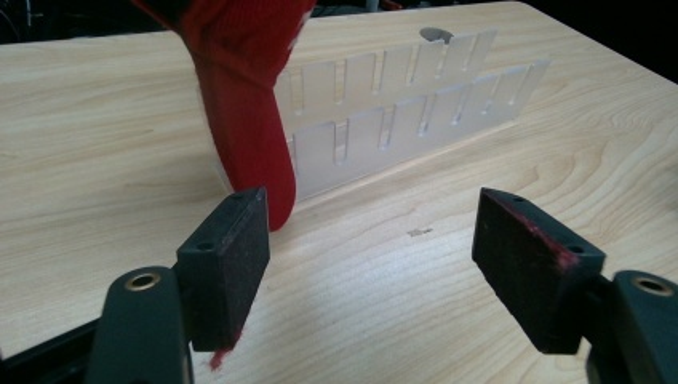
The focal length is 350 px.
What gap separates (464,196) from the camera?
1.053 feet

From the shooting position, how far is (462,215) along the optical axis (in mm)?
306

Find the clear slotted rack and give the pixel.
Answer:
(416, 104)

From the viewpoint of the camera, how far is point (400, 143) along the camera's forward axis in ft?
1.016

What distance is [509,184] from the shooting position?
33.7cm

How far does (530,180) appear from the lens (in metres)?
0.345

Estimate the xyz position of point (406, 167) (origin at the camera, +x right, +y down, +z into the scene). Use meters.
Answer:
(0.065, -0.024, 0.334)

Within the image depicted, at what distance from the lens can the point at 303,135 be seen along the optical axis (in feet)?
0.802

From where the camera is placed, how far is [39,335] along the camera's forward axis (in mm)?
180

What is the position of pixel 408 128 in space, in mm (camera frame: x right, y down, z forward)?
(60, -55, 302)

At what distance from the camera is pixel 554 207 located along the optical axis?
1.059ft
